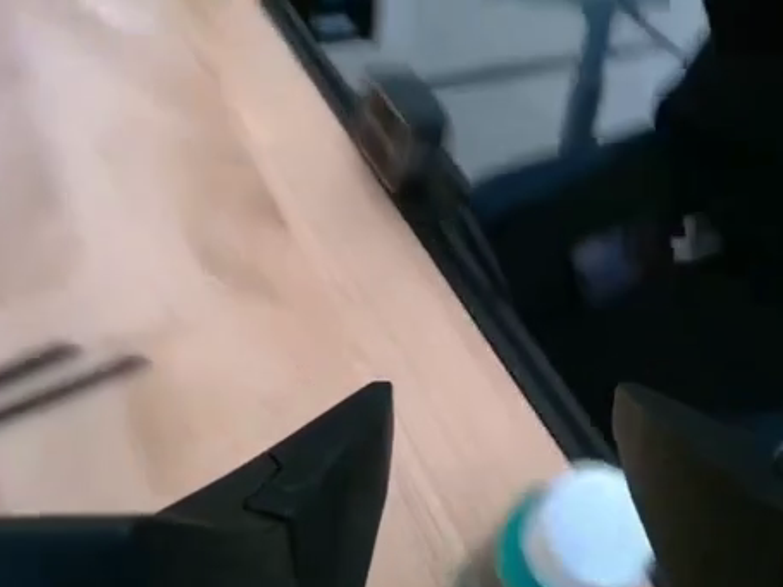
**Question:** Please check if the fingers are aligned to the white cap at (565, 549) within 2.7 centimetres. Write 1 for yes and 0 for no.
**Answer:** 0

